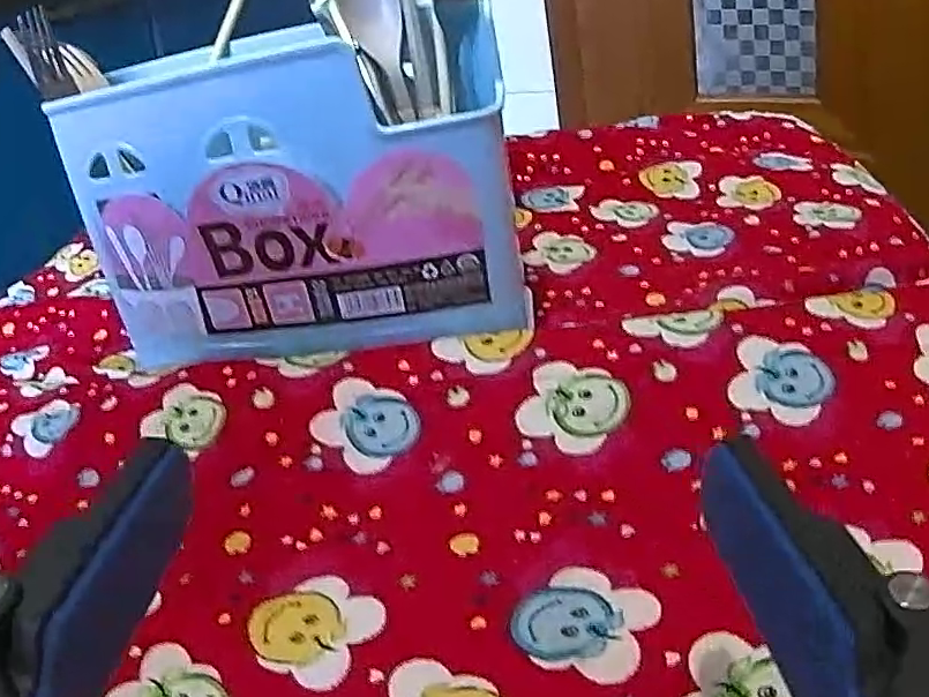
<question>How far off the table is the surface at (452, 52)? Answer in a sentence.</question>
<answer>Its height is 11.1 cm.</answer>
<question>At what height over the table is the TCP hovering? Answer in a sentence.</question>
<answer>I'd estimate 7.3 cm.</answer>
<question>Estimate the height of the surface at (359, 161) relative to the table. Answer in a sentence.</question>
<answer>It's 8.6 cm up.</answer>
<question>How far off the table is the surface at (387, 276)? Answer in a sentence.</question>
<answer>Its height is 3.7 cm.</answer>
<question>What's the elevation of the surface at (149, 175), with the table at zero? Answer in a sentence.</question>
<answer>Its height is 9.7 cm.</answer>
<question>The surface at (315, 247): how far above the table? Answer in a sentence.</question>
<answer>Its height is 5.5 cm.</answer>
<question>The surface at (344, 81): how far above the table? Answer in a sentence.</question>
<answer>It's 11.7 cm up.</answer>
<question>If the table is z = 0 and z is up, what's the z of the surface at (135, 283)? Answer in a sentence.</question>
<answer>Its height is 4.9 cm.</answer>
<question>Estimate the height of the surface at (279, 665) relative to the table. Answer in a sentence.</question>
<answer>It's 0.0 cm up.</answer>
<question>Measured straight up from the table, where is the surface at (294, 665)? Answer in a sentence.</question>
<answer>Its height is 0.0 cm.</answer>
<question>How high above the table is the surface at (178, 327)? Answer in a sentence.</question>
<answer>Its height is 2.6 cm.</answer>
